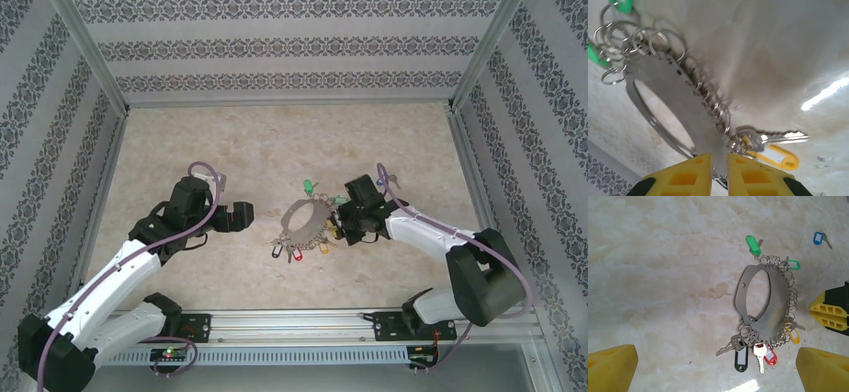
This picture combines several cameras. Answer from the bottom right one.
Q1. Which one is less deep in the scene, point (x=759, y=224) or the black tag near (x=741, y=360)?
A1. The black tag near (x=741, y=360).

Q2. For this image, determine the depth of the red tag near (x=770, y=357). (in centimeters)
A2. 28.6 cm, roughly.

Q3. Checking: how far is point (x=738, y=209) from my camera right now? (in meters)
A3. Around 0.354 m.

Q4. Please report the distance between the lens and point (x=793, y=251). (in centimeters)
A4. Maybe 38.8 cm.

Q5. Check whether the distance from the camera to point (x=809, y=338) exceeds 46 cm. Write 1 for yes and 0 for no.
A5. 0

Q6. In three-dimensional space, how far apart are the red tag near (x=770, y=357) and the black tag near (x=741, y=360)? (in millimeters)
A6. Roughly 60 mm in a straight line.

